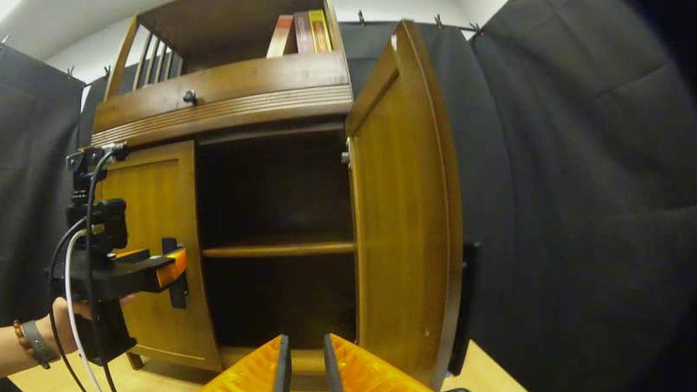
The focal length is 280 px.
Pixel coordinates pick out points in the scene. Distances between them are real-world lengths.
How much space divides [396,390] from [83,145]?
1.441m

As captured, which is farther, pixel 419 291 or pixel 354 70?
pixel 354 70

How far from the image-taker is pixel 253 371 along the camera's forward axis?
8.7 centimetres

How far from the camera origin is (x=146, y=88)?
0.407 meters

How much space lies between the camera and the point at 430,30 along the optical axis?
976mm

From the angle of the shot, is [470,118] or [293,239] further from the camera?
[470,118]

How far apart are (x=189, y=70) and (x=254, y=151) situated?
64.0cm

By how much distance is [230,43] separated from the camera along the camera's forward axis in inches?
31.18

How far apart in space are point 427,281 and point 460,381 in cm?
49.6

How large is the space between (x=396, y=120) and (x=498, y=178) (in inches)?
33.87

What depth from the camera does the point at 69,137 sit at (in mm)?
743

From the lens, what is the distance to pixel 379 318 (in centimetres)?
29.3

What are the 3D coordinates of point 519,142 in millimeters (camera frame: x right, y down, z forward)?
(654, -224, 875)

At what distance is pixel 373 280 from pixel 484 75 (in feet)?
3.506

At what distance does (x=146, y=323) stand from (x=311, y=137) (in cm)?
53.8

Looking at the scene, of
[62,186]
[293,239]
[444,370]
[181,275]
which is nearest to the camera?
[444,370]

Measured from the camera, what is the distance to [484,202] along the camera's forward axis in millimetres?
894

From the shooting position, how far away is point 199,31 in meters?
0.673

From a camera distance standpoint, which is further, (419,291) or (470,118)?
(470,118)

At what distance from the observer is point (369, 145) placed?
300 mm

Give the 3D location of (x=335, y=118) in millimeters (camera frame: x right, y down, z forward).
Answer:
(-16, -140, 427)

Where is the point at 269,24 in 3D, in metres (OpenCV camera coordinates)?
(-0.220, -0.643, 0.717)

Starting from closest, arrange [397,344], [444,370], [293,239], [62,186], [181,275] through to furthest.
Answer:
[444,370], [397,344], [181,275], [293,239], [62,186]
